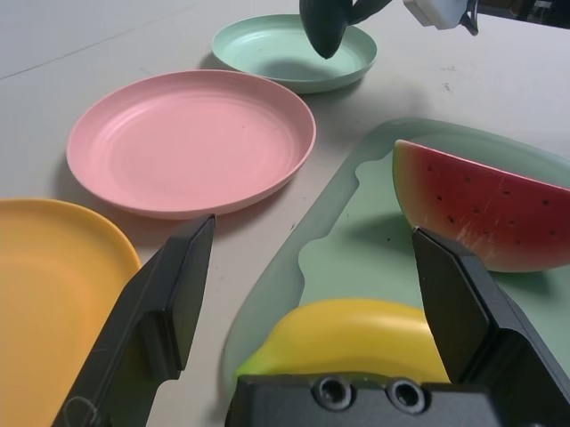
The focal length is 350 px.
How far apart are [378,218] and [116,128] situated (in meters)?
0.24

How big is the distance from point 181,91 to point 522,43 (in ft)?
1.56

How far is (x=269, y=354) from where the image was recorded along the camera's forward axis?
6.21 inches

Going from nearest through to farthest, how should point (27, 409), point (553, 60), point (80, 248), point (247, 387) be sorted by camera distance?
point (247, 387) < point (27, 409) < point (80, 248) < point (553, 60)

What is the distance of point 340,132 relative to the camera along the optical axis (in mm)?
332

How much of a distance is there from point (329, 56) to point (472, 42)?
0.26m

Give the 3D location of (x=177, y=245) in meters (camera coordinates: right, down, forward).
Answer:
(-0.030, 0.009, 0.099)

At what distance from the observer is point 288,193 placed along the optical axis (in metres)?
0.27

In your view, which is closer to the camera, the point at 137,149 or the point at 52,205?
the point at 52,205

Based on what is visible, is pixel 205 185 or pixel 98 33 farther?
pixel 98 33

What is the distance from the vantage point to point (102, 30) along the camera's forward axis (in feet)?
1.66

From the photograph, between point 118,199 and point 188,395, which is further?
point 118,199

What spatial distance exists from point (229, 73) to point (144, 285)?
307 millimetres

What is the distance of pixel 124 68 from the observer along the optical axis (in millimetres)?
420

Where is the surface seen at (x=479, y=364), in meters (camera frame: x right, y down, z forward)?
(0.047, 0.037, 0.085)

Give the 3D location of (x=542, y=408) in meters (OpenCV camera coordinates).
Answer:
(0.052, 0.039, 0.070)

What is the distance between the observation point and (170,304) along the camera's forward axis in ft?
0.26

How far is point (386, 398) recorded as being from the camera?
0.192 ft

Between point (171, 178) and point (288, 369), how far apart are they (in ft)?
0.59

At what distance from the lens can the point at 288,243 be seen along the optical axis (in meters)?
0.24

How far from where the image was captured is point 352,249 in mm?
232

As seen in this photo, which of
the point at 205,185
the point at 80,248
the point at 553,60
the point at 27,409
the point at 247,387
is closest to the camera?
the point at 247,387

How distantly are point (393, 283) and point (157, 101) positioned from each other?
10.78 inches
